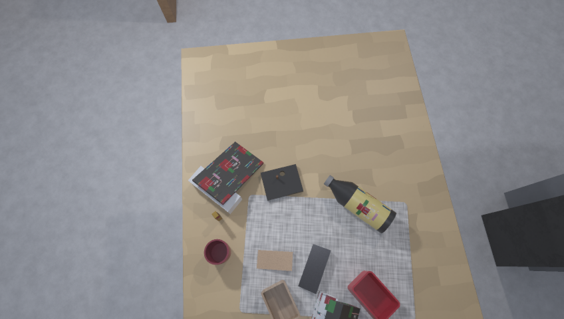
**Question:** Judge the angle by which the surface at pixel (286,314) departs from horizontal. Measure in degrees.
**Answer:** 1

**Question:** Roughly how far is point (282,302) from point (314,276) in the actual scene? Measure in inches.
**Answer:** 4.0

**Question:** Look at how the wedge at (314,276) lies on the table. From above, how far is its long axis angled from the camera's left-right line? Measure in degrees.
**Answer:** 68

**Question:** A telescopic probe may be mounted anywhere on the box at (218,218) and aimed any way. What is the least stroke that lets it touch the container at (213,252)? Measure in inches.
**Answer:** 2.0

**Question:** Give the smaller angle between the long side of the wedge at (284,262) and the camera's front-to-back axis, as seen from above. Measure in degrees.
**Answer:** 87

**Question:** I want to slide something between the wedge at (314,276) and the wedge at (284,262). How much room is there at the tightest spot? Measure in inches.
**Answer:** 1.1

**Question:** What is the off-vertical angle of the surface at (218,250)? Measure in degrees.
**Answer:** 90

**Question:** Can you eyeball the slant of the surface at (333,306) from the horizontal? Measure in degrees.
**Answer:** 27

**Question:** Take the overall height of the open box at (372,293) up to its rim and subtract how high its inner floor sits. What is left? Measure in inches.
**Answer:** 2.0

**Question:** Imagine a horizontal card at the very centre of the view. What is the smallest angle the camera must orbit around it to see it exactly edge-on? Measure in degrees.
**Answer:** 72

